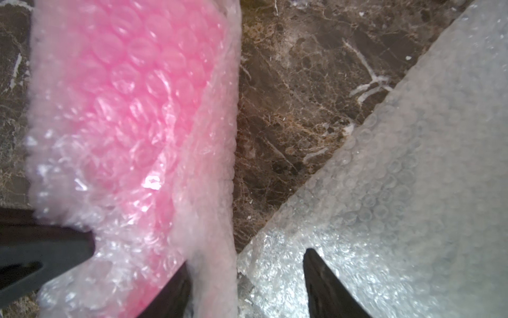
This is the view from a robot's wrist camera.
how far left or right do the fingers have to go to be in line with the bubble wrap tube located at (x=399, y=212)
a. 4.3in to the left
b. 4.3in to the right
b
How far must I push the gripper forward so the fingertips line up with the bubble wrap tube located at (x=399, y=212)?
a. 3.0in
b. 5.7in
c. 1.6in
c
